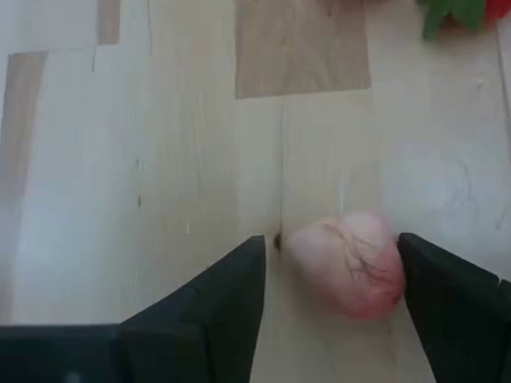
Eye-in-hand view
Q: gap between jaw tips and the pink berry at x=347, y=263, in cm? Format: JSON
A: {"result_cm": 1.1}
